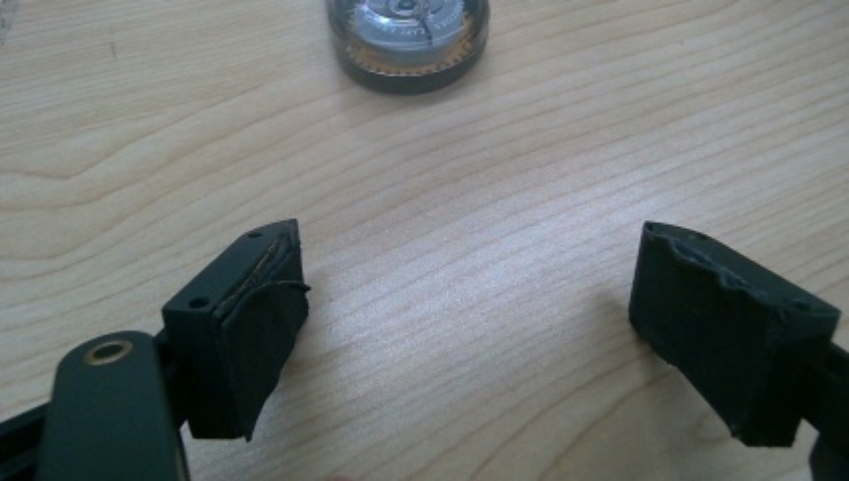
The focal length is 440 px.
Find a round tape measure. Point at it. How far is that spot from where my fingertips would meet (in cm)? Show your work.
Where the fingertips would meet: pixel (463, 248), depth ≈ 11.2 cm
Round tape measure: pixel (407, 39), depth ≈ 12.3 cm
Forward = object depth - fingertip depth = 12.3 - 11.2 = 1.1 cm
Right of the fingertips ≈ -1.5 cm
Down from the fingertips ≈ -5.9 cm
Total distance = sqrt(forward^2 + right^2 + down^2) = sqrt(1.1^2 + (-1.5)^2 + (-5.9)^2) = 6.2 cm
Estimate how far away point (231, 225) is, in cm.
11.3
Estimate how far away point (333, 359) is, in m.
0.10
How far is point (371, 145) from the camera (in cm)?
12.5
